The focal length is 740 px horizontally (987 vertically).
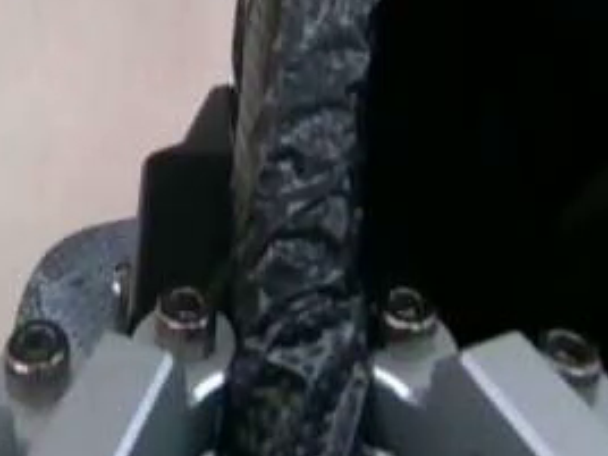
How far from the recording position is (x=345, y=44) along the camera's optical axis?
99mm

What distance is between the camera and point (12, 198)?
1.363ft

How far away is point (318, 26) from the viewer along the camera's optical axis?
0.322 ft

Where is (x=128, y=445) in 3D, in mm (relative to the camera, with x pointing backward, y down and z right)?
(-74, 16, -18)

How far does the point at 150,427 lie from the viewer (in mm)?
79

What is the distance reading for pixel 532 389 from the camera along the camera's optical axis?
82 millimetres

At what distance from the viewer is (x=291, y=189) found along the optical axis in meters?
0.095

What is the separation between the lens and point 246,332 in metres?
0.094

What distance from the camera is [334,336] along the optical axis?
94 millimetres

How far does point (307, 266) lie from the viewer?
0.309 ft

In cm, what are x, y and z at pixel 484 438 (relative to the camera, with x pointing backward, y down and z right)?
(-8.3, 1.6, 1.8)
